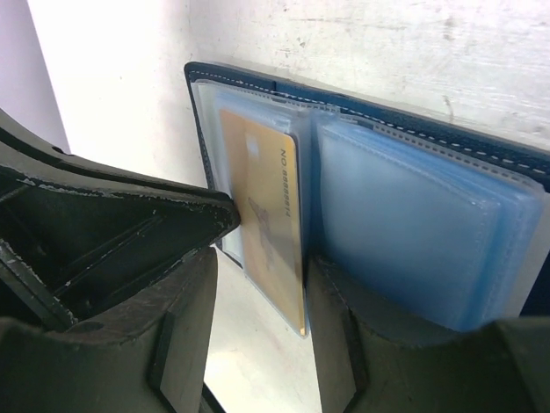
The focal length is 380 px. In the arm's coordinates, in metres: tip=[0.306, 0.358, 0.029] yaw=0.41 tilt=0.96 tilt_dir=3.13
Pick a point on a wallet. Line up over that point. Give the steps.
Wallet: at (480, 226)
Spot straight below the gripper: (276, 249)
Error right in the picture ~ 0.070 m
Error up in the picture ~ 0.047 m
Picture right, in the arm's axes = (cos(yaw), sin(yaw)) = (cos(0.41), sin(0.41)) = (0.917, 0.399)
Picture up, in the arm's axes = (-sin(yaw), cos(yaw)) = (-0.399, 0.917)
Move = error right * picture right + error up * picture up = 0.070 * (0.917, 0.399) + 0.047 * (-0.399, 0.917) = (0.045, 0.071) m
New position = tip + move = (0.306, 0.358) + (0.045, 0.071) = (0.351, 0.429) m
Distance to move = sqrt(0.045**2 + 0.071**2) = 0.084 m
Lined up to begin with (within 0.02 m)? 0.084 >= 0.02, so no
